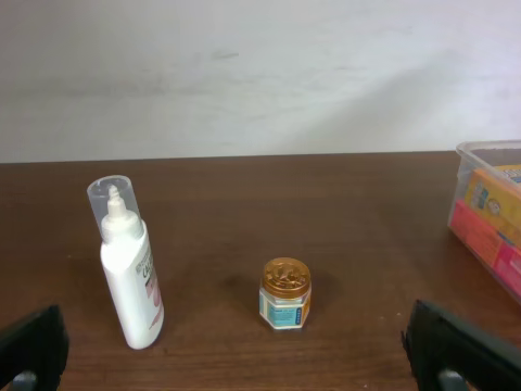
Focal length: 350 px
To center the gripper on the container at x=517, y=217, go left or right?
Right.
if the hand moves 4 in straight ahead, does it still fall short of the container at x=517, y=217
Yes.
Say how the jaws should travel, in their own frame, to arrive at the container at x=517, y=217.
9.8 in to the right, 3.2 in down, 7.9 in forward.
